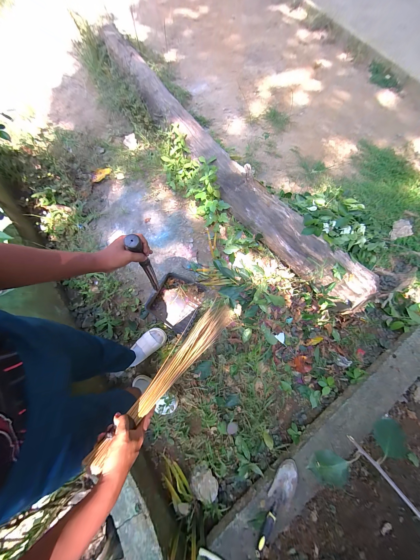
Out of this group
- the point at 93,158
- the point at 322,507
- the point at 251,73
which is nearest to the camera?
the point at 322,507

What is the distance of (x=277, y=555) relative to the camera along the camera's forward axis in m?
0.69

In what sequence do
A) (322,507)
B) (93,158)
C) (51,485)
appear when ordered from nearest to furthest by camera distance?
(51,485)
(322,507)
(93,158)

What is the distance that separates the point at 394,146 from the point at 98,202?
2.15 m

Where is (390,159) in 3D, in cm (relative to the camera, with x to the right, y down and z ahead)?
(127.6, -85.4, 129.0)

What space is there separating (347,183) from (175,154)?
1.19 metres

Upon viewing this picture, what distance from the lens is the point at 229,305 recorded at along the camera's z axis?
3.149 ft

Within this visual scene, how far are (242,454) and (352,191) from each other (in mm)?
1651

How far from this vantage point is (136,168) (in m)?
1.26

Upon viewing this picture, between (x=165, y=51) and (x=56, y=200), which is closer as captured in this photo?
(x=56, y=200)

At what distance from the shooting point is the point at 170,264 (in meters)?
1.10

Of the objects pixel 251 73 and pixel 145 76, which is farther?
pixel 251 73

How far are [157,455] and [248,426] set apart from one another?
427 millimetres

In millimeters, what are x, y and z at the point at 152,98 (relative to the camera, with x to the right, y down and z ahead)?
(-386, -1207, 1214)

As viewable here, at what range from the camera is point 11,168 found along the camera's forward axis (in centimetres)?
119.4

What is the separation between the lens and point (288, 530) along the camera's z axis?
2.345 ft

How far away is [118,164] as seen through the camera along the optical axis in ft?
4.17

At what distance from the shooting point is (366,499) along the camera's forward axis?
748mm

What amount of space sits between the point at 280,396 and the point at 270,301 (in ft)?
1.54

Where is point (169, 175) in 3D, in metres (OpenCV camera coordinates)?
(-0.269, -0.691, 1.210)

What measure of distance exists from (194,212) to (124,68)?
1.14 m

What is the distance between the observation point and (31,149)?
126.6 cm

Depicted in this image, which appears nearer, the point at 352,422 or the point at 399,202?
the point at 352,422
